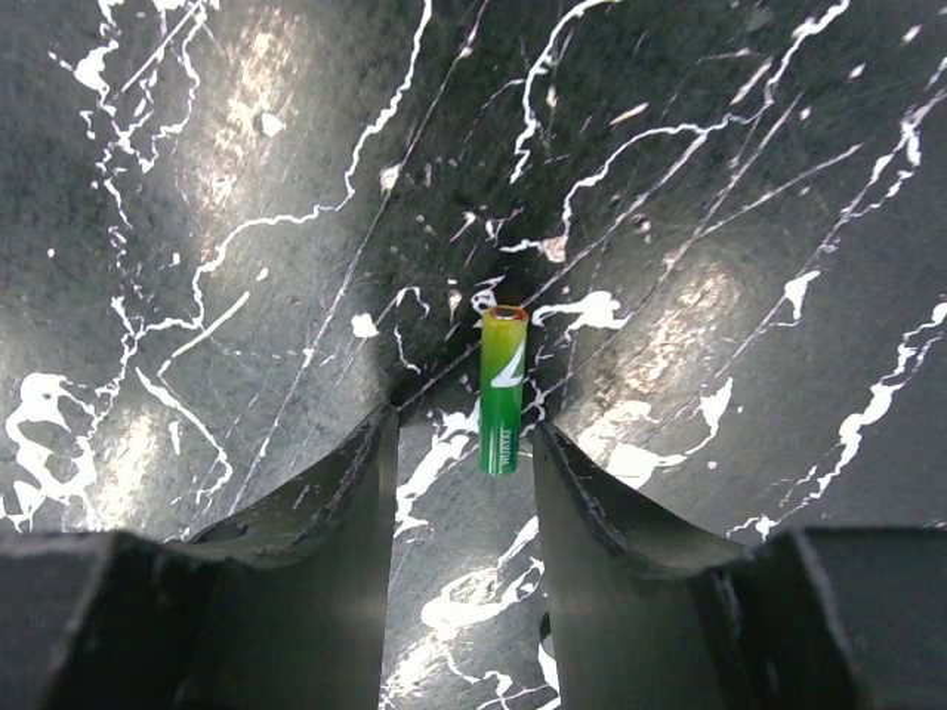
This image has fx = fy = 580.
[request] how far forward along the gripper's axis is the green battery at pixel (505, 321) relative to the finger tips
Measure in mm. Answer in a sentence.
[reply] The remaining forward travel before the fingers are even with the green battery at pixel (505, 321) is 9 mm.
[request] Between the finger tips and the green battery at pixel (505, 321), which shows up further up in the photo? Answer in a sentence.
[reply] The green battery at pixel (505, 321) is further up in the photo.
